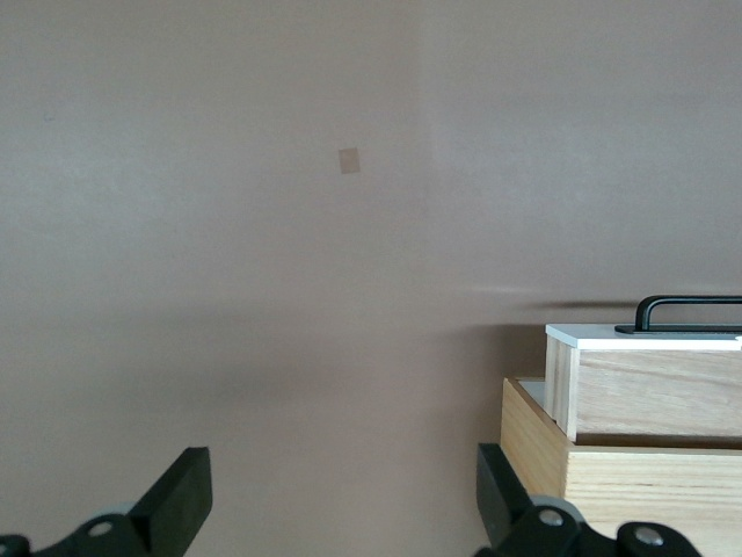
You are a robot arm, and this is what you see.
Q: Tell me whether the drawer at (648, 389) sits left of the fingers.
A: No
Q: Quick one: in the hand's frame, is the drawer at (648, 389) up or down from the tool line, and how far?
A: It's 5.5 cm down in the gripper's frame.
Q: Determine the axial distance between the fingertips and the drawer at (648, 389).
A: Still 23.7 cm.
